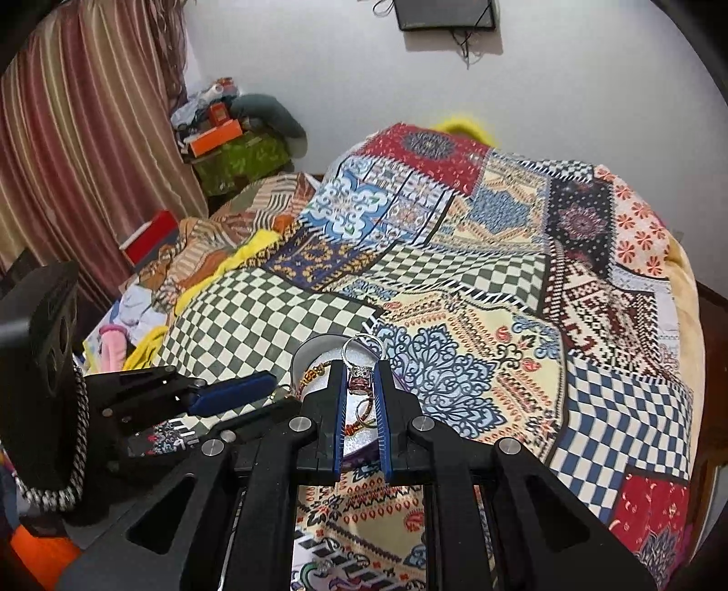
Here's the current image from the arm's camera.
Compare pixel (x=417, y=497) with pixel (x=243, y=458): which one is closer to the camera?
pixel (x=243, y=458)
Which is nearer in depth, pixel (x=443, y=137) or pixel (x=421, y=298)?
pixel (x=421, y=298)
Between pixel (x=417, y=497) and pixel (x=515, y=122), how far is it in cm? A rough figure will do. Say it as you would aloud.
one hundred thirty-two centimetres
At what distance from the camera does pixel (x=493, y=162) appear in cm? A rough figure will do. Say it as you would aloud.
forty-eight centimetres
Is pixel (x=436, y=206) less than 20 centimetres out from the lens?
no
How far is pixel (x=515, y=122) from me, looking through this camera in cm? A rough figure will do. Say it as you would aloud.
eighty-eight centimetres
